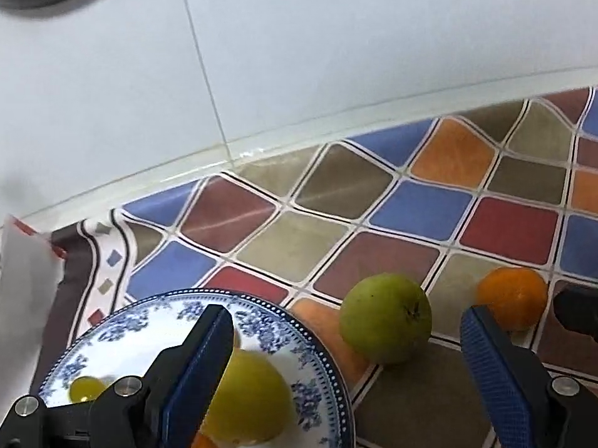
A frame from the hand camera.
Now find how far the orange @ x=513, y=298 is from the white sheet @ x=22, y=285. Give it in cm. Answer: About 36.9 cm.
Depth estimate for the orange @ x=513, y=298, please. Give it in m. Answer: About 0.187 m.
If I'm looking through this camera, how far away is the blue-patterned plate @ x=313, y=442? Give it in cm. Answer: About 15.9 cm.
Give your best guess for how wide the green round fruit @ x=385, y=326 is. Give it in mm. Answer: About 49 mm.
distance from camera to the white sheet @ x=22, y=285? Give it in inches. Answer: About 9.3 in.
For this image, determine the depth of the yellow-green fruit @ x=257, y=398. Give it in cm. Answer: About 15.5 cm.
